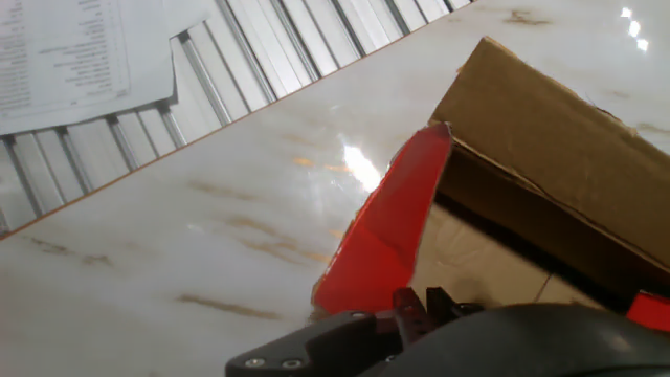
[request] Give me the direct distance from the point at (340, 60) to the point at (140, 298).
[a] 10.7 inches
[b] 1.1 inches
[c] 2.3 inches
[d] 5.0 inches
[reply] a
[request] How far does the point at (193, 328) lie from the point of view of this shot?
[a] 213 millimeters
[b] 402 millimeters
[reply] b
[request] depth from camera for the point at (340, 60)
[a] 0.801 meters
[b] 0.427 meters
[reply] b
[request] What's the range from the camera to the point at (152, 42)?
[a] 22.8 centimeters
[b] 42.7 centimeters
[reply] b
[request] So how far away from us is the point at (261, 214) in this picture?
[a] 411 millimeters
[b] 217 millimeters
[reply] a
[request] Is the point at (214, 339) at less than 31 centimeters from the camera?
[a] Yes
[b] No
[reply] b
